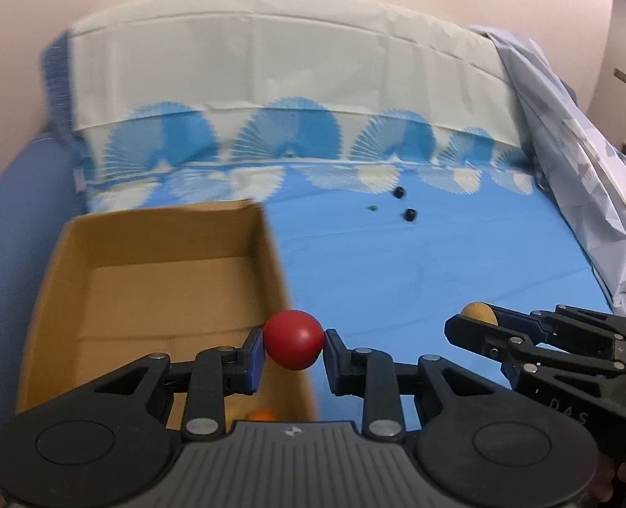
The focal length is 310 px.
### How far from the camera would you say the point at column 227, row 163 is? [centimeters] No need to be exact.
66

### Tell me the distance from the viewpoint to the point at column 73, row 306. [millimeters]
318

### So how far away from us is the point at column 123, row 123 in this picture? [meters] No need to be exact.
0.52

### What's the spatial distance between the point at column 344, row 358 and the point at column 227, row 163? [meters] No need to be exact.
0.64

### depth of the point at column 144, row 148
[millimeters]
571

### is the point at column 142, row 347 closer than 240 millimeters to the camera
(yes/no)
No

